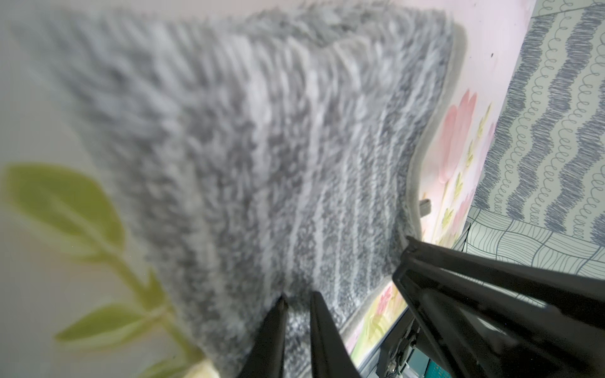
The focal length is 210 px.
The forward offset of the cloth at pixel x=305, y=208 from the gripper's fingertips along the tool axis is 0.006 m.
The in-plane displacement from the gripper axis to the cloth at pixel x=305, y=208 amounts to 0.002 m right and 0.044 m up.
